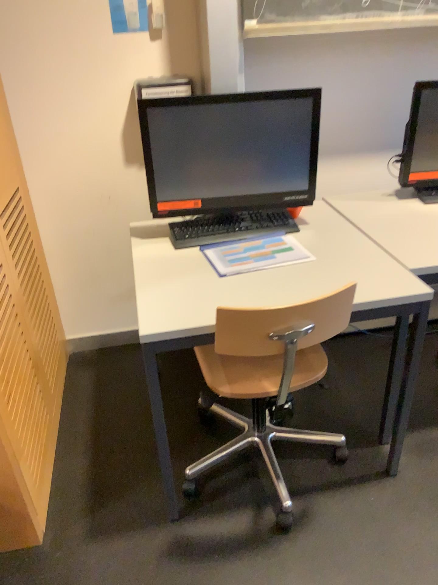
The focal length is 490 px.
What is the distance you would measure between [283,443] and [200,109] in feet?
4.00

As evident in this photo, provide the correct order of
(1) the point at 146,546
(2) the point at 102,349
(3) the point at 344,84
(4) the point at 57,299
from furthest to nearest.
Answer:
(2) the point at 102,349, (4) the point at 57,299, (3) the point at 344,84, (1) the point at 146,546

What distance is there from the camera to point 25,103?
1856mm

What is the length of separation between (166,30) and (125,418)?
152cm

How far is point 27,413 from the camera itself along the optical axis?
5.06 ft

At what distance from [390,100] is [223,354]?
150 cm

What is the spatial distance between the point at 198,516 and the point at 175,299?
0.75 metres

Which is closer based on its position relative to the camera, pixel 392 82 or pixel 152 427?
pixel 152 427

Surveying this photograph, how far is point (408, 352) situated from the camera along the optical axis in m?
1.49

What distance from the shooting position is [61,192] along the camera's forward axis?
205 cm

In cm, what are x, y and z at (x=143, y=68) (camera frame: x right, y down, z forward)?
(-29, -84, 188)

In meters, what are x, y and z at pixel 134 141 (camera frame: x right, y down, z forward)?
(-0.35, -0.60, 2.02)

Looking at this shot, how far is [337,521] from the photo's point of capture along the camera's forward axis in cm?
153

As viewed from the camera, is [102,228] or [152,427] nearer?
[152,427]

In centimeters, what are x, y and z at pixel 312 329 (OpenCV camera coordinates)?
(24, 11, 123)

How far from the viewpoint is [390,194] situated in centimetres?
219

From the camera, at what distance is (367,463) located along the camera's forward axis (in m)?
1.71

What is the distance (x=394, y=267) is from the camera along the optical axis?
4.75 feet

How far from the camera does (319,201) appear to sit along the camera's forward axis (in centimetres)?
207

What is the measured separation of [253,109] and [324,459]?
1.23 m

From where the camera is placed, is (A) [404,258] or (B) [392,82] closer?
(A) [404,258]

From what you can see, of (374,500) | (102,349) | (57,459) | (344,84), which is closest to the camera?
(374,500)

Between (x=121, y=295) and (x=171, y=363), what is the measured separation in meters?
0.41
